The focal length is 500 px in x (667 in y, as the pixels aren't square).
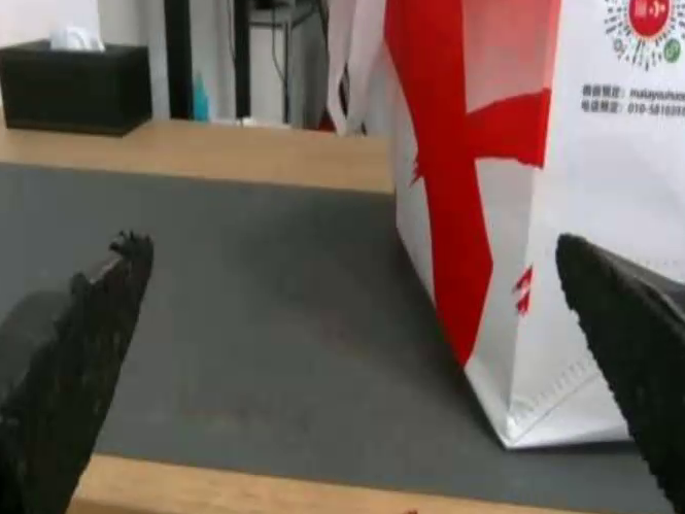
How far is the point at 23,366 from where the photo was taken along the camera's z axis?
7.9 cm

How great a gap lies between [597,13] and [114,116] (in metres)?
0.717

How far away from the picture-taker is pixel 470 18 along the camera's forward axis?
0.907 feet

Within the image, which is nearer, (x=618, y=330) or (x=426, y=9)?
(x=618, y=330)

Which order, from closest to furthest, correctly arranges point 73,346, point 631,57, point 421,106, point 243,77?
point 73,346, point 631,57, point 421,106, point 243,77

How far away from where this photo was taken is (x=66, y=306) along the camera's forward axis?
0.092 meters

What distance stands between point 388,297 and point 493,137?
0.197m

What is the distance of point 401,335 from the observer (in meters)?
0.415

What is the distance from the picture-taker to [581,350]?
298 mm

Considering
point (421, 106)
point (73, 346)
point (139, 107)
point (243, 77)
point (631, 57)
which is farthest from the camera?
point (243, 77)

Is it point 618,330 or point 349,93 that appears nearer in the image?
point 618,330

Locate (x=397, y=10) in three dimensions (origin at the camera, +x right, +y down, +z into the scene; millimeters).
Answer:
(34, -117, 318)

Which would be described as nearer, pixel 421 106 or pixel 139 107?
pixel 421 106

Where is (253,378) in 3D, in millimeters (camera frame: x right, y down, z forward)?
(-66, 67, 363)

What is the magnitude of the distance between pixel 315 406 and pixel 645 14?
256 mm

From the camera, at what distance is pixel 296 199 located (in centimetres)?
62.3

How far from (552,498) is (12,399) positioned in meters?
0.299

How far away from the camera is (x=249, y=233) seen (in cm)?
53.7

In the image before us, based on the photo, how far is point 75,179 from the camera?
0.620 metres

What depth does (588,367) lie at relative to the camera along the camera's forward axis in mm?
301

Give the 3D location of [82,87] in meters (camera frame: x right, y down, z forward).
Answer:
(-0.408, -0.200, 0.760)

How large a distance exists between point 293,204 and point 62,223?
258 millimetres

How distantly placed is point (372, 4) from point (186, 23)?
0.788 metres
